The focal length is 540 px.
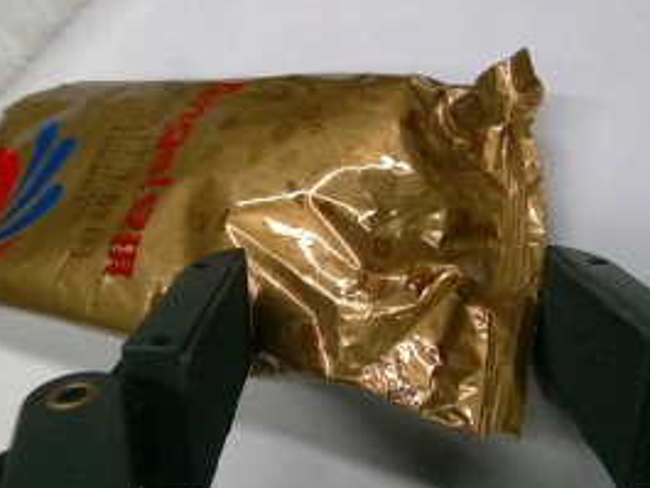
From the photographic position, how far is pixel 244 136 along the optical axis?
0.445 ft

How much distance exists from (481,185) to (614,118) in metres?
0.057

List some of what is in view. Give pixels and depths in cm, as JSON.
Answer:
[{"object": "packet", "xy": [236, 187], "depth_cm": 12.7}]

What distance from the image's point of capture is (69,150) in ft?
0.517

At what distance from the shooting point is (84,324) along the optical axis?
0.446ft

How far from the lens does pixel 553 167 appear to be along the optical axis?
13.0cm

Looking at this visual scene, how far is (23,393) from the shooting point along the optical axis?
15.4 cm

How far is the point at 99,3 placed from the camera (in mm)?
276

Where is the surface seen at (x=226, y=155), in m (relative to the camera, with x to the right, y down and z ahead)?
(-0.024, -0.022, 0.134)

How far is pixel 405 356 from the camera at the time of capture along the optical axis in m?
0.084

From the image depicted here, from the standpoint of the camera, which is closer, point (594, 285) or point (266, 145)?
point (594, 285)

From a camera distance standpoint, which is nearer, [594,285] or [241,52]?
[594,285]

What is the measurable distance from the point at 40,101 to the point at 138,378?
144 mm

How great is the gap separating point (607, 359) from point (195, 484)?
5.8 cm

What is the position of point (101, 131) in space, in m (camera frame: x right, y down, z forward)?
(-0.064, -0.033, 0.157)

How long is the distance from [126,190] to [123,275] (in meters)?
0.025

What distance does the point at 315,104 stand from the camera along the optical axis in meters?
0.132

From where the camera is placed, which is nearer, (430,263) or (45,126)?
(430,263)
